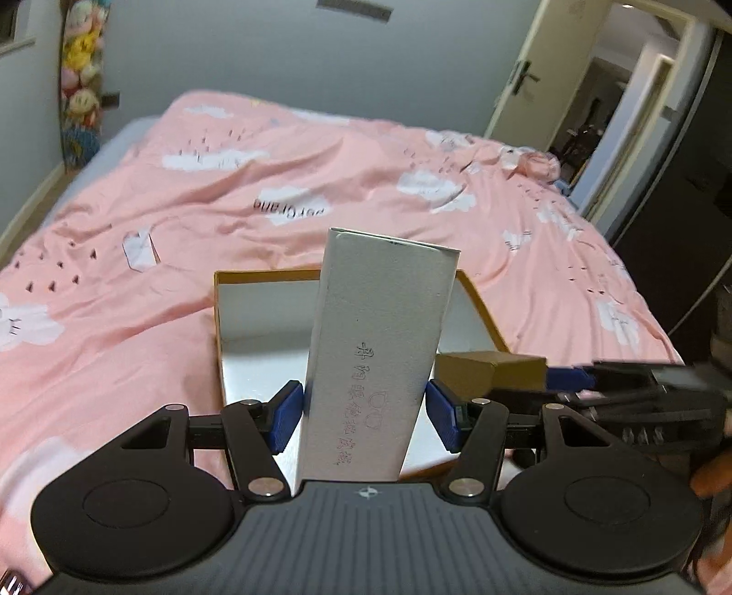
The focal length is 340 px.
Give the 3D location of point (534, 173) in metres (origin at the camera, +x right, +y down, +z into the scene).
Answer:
(0.682, -0.538, 1.200)

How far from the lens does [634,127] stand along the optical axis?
2.17 metres

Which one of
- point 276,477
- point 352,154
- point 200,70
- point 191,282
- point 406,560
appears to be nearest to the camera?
point 406,560

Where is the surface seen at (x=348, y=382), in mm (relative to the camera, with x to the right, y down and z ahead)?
(-7, 30, 130)

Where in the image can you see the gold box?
(489, 369)

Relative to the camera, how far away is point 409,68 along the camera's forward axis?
167.3cm

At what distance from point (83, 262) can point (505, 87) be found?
2.33 m

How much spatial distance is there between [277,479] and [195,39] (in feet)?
6.89

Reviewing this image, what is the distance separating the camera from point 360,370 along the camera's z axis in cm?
12.9

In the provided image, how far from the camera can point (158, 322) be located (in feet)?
1.06

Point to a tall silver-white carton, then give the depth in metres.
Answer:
[379, 348], 0.127 metres

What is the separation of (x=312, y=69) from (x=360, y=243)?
1.99 m

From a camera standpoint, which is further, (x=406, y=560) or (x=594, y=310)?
(x=594, y=310)

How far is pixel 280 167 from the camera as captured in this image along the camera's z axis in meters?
0.60

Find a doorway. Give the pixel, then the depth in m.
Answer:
(608, 92), 3.198 m

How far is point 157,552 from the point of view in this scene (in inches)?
1.42

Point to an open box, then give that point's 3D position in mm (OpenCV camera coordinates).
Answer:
(256, 279), at (-110, -26, 328)

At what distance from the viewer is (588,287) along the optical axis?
62.6 cm

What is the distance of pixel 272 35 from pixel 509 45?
1442mm

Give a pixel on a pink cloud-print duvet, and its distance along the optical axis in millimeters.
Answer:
(320, 183), 629 millimeters

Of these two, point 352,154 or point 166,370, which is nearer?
point 166,370

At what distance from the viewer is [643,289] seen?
1.61 m
